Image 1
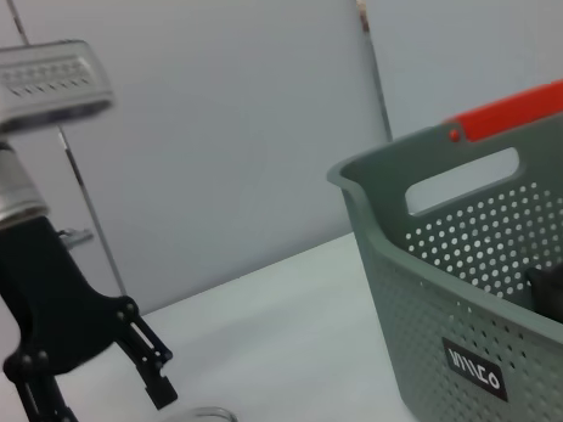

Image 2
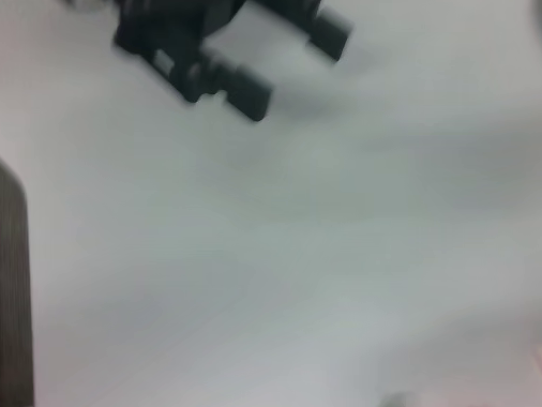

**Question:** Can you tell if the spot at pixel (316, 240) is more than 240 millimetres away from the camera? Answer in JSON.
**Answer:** {"value": true}

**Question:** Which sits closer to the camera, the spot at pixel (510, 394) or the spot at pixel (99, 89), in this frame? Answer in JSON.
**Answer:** {"value": "spot at pixel (510, 394)"}

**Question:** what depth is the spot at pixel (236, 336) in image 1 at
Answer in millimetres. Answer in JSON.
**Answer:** {"value_mm": 761}

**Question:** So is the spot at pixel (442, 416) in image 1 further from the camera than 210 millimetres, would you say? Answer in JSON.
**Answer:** {"value": true}

